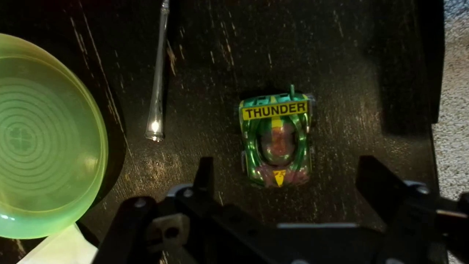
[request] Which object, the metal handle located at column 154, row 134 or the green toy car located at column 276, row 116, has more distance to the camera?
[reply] the metal handle
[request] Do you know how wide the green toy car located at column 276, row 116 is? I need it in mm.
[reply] 49 mm
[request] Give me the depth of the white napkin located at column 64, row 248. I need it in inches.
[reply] 11.0 in
